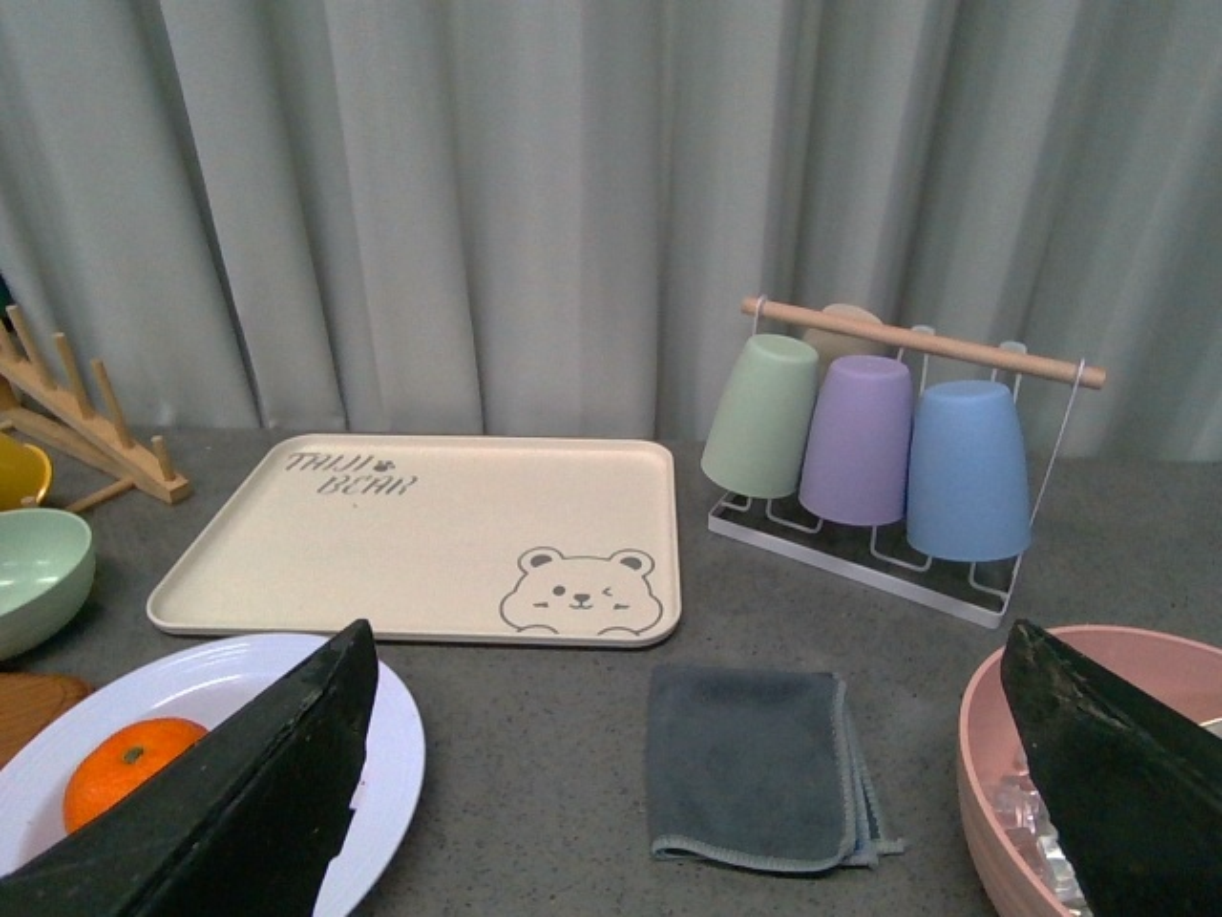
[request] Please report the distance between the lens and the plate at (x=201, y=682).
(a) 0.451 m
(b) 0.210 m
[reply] a
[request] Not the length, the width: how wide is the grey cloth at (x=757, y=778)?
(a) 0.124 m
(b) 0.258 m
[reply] a
